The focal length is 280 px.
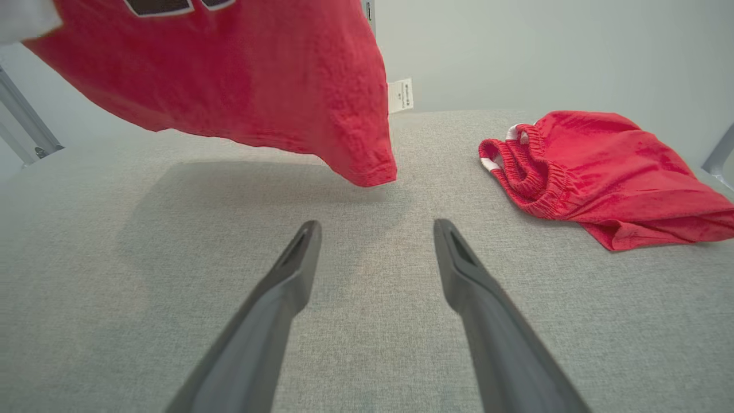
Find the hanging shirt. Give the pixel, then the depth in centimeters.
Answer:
(258,74), 19.8 centimeters

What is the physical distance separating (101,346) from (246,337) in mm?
242

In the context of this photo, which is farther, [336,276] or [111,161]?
[111,161]

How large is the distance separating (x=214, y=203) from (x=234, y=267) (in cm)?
9.9

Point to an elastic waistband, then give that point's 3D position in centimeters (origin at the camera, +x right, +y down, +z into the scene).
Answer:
(545, 187), at (16.2, -1.7, 25.4)

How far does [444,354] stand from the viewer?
0.19 meters

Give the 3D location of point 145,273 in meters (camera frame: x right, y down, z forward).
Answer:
(-0.198, 0.061, 0.248)

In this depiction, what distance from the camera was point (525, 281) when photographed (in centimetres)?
21.7

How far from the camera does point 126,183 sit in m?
0.36

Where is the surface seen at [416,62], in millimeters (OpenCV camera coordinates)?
(127, -361, 706)

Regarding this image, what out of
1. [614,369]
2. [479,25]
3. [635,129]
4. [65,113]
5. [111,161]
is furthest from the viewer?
[65,113]

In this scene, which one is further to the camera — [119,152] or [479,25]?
[479,25]

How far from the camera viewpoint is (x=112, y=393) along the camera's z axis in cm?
18.8

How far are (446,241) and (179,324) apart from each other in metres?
0.23

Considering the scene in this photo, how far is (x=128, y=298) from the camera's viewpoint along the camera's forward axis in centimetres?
23.3

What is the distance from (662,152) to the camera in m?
0.27

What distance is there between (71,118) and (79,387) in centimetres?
102.4

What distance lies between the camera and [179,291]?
0.23m

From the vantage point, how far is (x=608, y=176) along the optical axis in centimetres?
24.4
